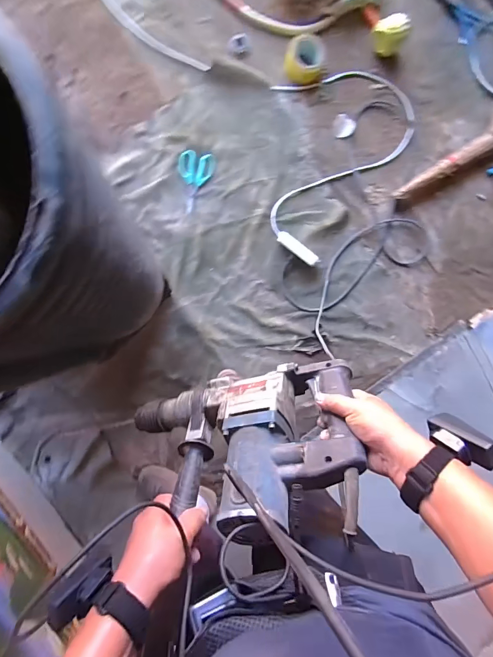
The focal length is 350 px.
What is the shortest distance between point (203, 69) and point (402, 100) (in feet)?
2.037

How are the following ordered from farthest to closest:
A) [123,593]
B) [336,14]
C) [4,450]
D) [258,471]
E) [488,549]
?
[336,14] > [4,450] > [258,471] > [123,593] > [488,549]

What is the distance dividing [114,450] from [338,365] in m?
0.846

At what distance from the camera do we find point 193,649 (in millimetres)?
320

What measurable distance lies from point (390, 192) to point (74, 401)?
3.873 ft

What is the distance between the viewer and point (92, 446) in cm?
108.3

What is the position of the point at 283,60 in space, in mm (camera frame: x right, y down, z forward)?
(109, -783, 1034)

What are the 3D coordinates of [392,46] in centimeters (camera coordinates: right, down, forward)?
(44.0, -84.9, 106.5)

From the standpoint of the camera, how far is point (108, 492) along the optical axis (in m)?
1.067

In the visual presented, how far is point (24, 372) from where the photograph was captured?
0.613 metres

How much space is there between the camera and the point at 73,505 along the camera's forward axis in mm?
1032

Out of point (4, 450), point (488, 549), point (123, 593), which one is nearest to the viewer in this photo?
point (488, 549)

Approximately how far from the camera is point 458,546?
1.056ft

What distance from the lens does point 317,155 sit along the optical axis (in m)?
1.113

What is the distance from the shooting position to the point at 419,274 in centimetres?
116.0

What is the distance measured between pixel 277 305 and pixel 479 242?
71.9 cm

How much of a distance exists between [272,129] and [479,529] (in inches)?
43.30

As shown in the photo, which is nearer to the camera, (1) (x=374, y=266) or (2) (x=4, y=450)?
(2) (x=4, y=450)

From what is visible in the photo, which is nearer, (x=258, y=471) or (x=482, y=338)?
(x=258, y=471)

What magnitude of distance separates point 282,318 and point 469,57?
38.33 inches

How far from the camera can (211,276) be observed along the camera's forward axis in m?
1.098

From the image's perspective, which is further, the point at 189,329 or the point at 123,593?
the point at 189,329

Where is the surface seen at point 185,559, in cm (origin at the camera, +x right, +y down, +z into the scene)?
(-6.7, 25.2, 38.6)
